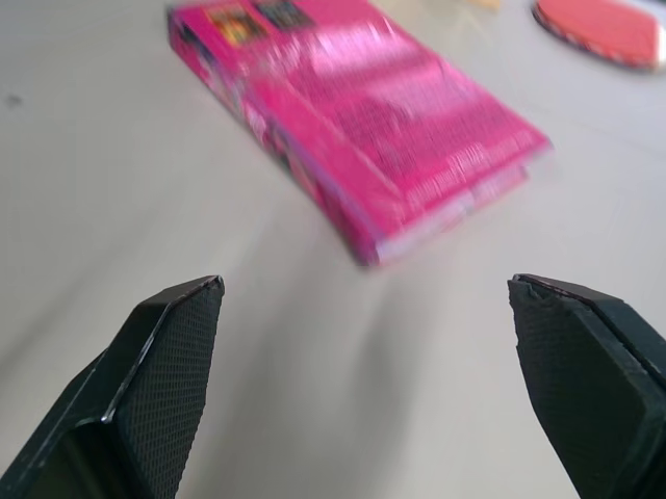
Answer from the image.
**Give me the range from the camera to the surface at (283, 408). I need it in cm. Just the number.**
14.6

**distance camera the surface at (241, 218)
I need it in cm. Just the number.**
19.9

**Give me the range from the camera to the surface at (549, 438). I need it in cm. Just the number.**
7.9

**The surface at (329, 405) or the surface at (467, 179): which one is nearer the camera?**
surface at (329, 405)

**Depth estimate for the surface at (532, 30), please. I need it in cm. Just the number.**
37.8

